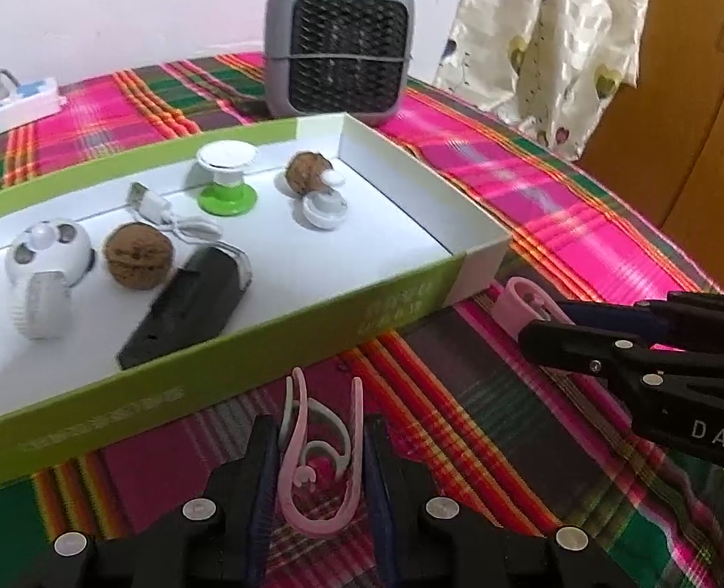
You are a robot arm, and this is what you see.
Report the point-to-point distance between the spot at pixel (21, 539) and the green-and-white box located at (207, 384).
approximately 8.9 cm
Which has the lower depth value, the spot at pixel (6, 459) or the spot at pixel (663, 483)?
the spot at pixel (6, 459)
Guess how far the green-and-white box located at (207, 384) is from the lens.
approximately 13.2 cm
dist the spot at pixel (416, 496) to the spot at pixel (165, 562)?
approximately 5.1 cm
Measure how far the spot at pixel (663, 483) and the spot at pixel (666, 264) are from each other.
approximately 22.2 cm
